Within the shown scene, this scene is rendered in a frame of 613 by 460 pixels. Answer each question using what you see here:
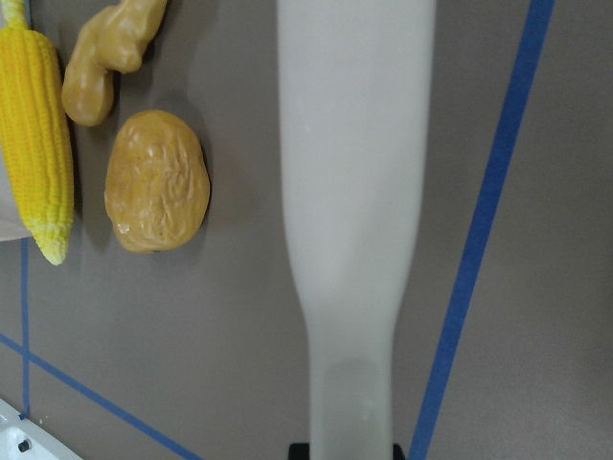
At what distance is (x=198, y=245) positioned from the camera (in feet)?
1.058

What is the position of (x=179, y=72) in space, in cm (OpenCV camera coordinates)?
(-8.8, -10.7, 30.5)

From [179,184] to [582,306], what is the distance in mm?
233

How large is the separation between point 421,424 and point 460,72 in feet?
0.654

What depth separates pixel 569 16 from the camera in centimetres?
19.7

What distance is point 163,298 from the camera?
350 millimetres

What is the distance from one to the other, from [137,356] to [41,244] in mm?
121

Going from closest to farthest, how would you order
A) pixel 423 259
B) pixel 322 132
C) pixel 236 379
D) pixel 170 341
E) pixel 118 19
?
pixel 322 132 < pixel 423 259 < pixel 118 19 < pixel 236 379 < pixel 170 341

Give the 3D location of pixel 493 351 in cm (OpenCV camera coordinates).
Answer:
(10.0, 6.6, 23.8)

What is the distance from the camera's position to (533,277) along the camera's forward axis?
0.222 meters

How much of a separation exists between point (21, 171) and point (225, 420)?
24.7 centimetres

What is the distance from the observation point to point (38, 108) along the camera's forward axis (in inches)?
13.22

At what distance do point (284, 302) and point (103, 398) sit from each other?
233mm

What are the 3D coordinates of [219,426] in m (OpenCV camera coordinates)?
(-0.068, 0.154, 0.343)

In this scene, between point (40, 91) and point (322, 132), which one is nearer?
point (322, 132)

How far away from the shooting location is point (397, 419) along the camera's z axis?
27.1cm

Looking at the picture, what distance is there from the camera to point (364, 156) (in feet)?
0.472

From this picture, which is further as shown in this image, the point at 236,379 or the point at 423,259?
the point at 236,379

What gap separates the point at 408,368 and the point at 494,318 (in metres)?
0.059

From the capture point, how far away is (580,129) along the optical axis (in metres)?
0.202

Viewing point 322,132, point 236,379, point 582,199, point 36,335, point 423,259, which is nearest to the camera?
point 322,132

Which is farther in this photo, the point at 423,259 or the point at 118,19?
the point at 118,19

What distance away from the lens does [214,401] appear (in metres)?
0.342
